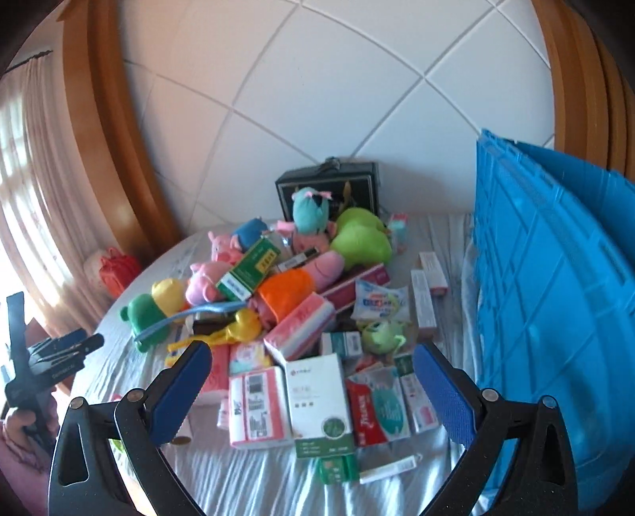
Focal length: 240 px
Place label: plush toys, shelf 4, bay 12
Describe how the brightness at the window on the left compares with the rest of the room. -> Brighter than the room
Looking at this photo, what's the depth of the spot at pixel (312, 149)? -> About 70.9cm
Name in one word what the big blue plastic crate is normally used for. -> Storage
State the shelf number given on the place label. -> The label gives shelf 4.
The spot at pixel (214, 193) to the white box near (318, 393), how far? -> About 84.9cm
Compute the depth of the spot at pixel (137, 282) in camera coordinates. -> About 73.8cm
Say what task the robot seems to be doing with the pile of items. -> Sorting items into a bin
